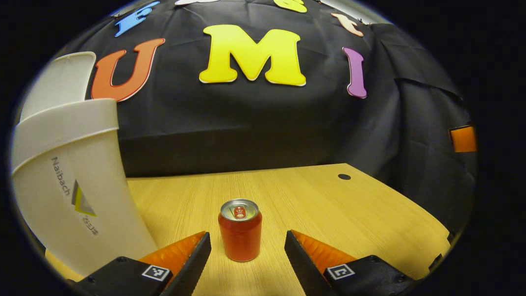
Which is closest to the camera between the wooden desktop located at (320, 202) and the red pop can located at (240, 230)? the red pop can
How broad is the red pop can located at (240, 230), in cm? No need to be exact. about 5cm
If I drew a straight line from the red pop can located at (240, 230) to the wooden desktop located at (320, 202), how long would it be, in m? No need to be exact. about 0.27m
